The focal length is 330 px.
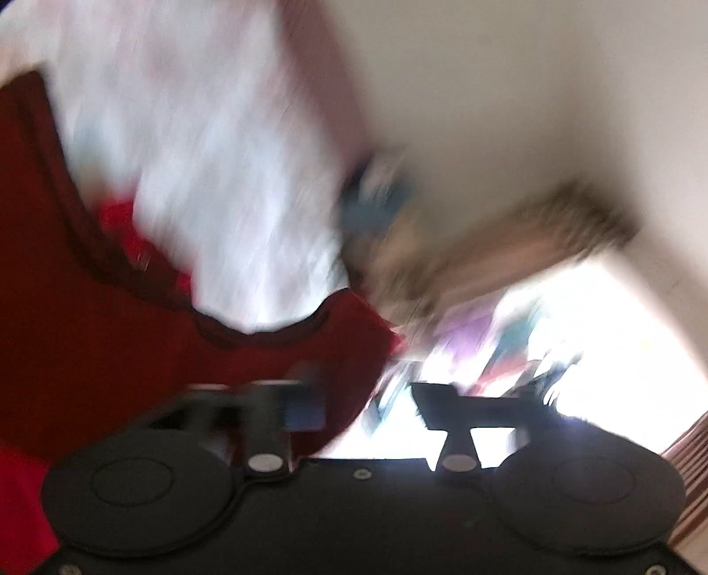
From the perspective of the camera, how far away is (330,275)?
1388mm

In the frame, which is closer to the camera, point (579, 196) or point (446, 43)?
point (446, 43)

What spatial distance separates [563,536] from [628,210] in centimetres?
258.7

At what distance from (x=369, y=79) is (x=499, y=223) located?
1294 mm

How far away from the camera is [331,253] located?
61.97 inches

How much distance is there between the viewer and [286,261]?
83.9cm

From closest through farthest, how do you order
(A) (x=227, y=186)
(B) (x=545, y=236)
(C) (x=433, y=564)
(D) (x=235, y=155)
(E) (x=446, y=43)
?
(C) (x=433, y=564), (A) (x=227, y=186), (D) (x=235, y=155), (E) (x=446, y=43), (B) (x=545, y=236)

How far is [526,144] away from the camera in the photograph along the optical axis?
6.689 feet

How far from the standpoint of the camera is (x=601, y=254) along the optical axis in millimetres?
1910

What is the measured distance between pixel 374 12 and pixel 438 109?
0.760 metres

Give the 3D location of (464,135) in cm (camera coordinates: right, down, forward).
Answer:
(66.3, -105.3, 199.9)

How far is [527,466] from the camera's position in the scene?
0.056 meters

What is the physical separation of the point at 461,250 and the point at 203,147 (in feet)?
5.829

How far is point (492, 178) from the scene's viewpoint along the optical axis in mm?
2240

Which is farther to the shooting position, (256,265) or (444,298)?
(444,298)

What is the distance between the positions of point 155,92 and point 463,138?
204.5cm

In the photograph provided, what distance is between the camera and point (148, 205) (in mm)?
311

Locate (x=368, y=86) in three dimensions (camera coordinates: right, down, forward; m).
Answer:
(0.015, -1.235, 1.727)

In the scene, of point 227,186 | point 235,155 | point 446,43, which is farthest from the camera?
point 446,43

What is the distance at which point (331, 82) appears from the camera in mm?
1543

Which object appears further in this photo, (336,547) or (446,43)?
(446,43)

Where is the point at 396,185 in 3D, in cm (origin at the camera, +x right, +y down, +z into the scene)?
(19.9, -70.5, 212.4)

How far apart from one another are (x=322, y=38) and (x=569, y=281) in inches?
88.48
